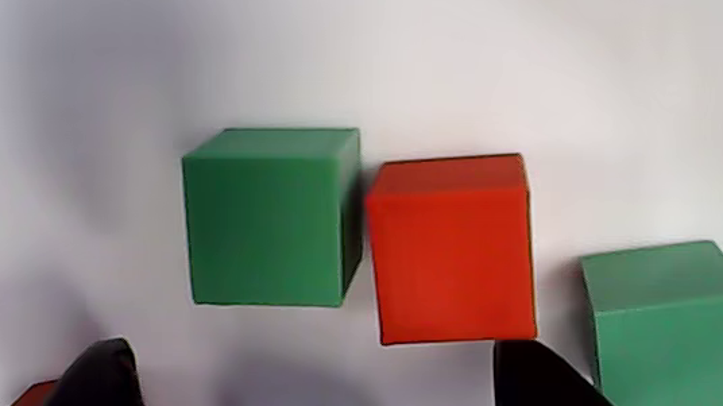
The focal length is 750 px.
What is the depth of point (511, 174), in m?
0.099
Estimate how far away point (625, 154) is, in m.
0.107
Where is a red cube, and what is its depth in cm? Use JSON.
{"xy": [448, 219], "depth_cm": 9.5}
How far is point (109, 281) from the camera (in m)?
0.120
